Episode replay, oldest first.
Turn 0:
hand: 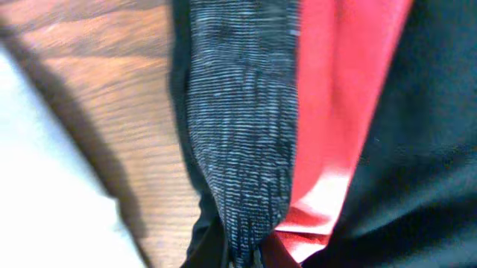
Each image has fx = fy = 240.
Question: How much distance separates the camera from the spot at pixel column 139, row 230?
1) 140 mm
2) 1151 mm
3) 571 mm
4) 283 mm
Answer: 1

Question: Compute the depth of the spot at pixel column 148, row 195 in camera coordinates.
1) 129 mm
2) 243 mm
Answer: 1

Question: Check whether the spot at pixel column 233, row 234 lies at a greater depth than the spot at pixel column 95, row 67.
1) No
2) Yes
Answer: 1

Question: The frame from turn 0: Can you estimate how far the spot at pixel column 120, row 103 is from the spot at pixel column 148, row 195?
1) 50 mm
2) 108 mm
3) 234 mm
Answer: 1

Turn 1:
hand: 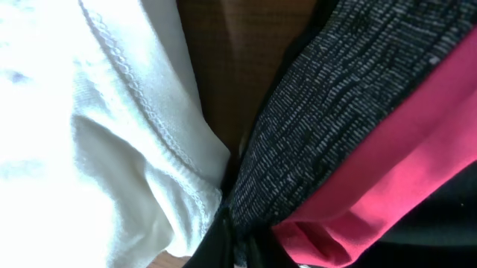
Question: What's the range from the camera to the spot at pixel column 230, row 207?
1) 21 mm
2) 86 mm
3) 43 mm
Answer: 2

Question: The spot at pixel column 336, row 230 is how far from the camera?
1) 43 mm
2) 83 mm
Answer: 2

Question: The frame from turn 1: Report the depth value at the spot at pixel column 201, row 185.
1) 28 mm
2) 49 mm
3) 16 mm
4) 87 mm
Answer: 4

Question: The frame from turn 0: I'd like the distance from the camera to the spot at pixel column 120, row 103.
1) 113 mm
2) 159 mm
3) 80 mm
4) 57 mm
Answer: 1

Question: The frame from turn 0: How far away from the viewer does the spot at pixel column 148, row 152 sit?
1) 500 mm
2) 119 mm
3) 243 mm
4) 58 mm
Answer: 2

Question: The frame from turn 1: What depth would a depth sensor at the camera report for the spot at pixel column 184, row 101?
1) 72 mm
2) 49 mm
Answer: 1

